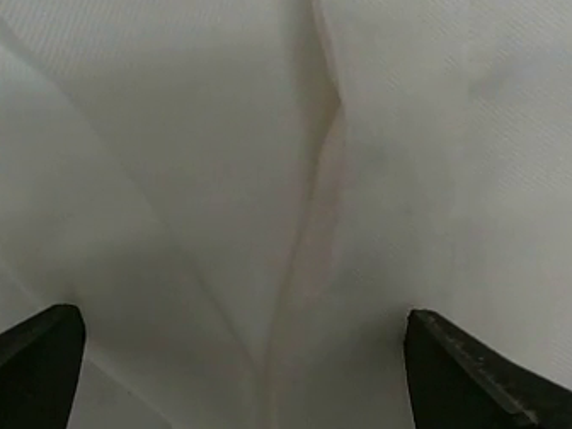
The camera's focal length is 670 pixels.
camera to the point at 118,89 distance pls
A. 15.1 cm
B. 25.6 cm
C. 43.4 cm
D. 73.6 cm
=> A.
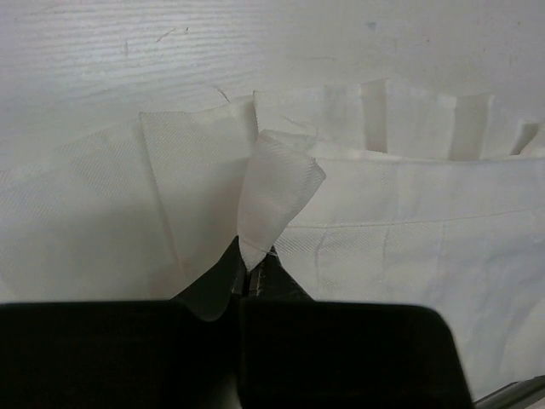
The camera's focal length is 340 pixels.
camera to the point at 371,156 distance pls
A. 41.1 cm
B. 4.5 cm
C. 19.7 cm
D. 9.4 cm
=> C.
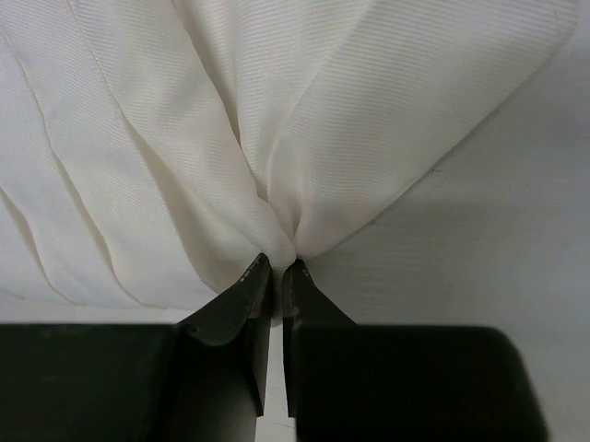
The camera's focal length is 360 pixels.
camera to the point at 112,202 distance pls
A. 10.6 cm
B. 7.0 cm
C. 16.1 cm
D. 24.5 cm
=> C.
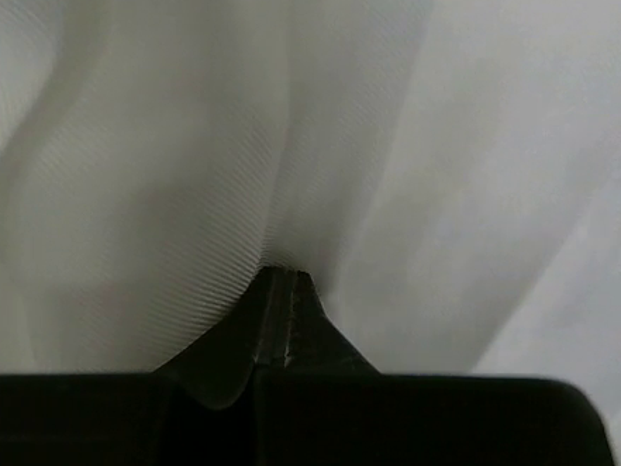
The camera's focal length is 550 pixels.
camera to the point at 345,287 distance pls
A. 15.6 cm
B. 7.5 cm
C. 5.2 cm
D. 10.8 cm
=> A.
